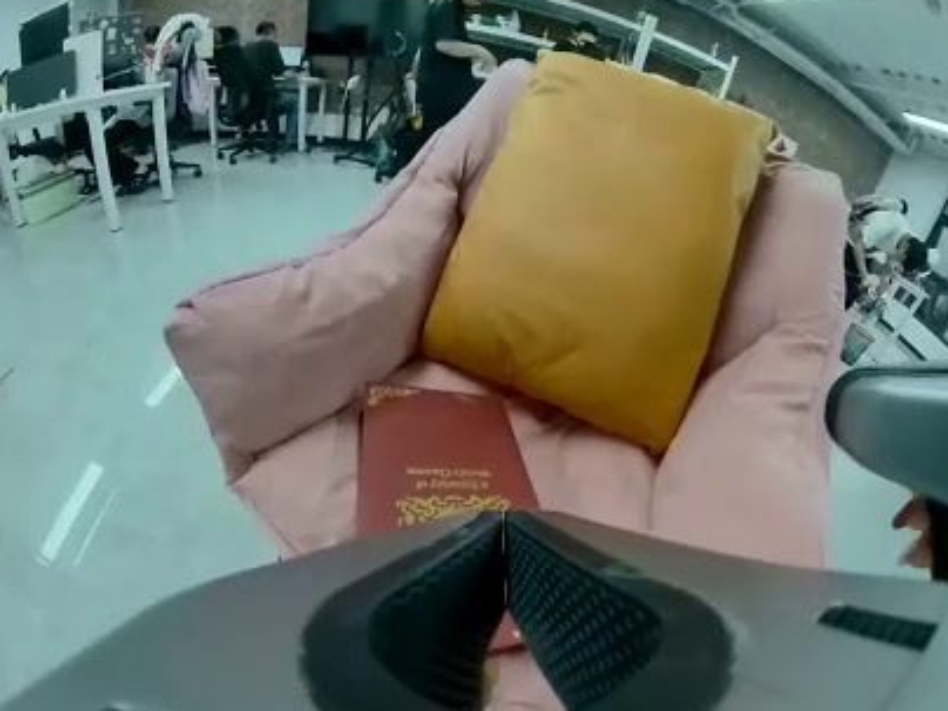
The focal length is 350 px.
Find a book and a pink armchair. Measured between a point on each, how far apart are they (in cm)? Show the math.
Book: pixel (435, 454), depth ≈ 34.0 cm
Pink armchair: pixel (278, 348), depth ≈ 29.1 cm
Offset in the image plane ≈ 17.4 cm
Depth offset = 34.0 - 29.1 = 4.9 cm
Total distance = √(offset in the image plane² + depth offset²) = √(17.4² + 4.9²) = 18.1 cm
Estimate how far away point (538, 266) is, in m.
0.416
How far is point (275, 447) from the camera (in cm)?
31.3
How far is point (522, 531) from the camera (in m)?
0.096
